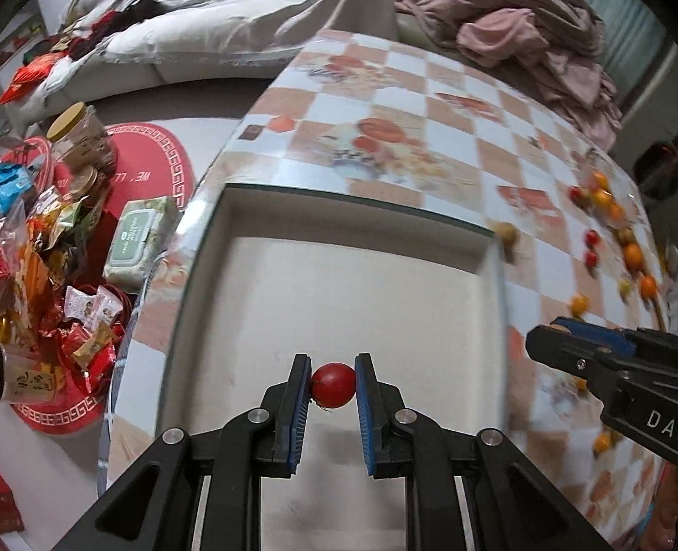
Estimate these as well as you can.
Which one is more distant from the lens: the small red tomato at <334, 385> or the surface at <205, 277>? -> surface at <205, 277>
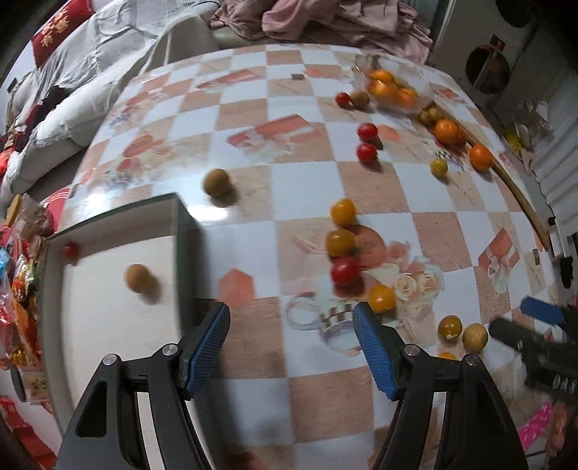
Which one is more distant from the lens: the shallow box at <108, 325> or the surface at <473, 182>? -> surface at <473, 182>
